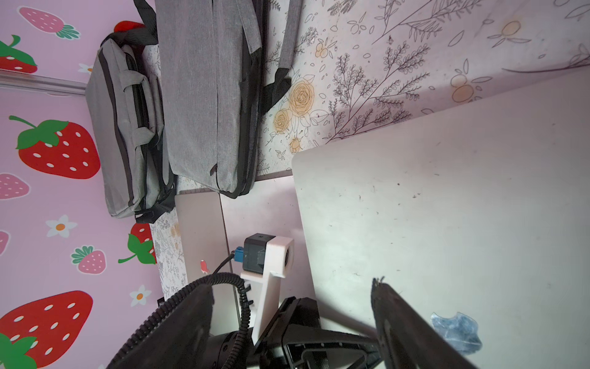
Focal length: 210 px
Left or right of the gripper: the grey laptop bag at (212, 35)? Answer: Left.
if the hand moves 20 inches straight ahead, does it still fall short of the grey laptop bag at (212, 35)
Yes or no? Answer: No.
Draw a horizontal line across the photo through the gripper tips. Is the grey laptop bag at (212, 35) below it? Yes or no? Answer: No.
